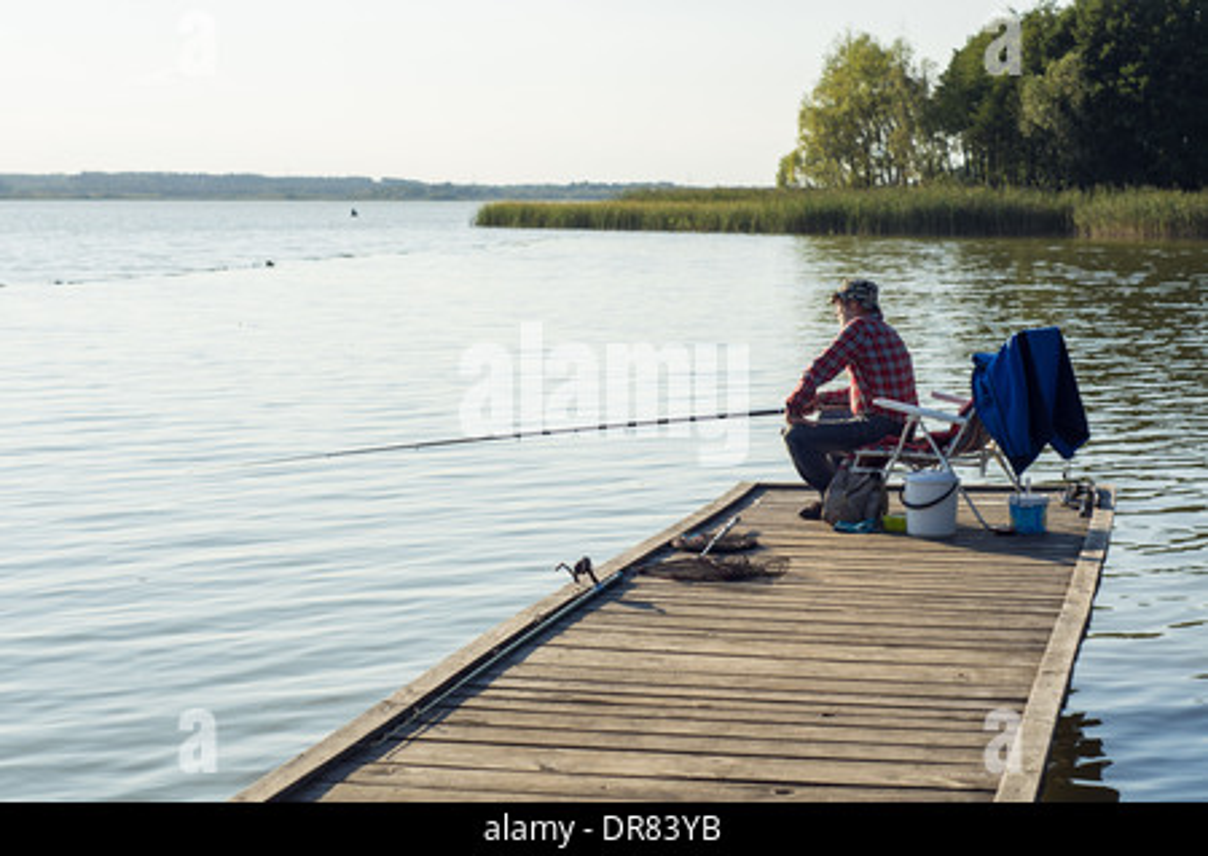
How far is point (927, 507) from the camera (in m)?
8.523
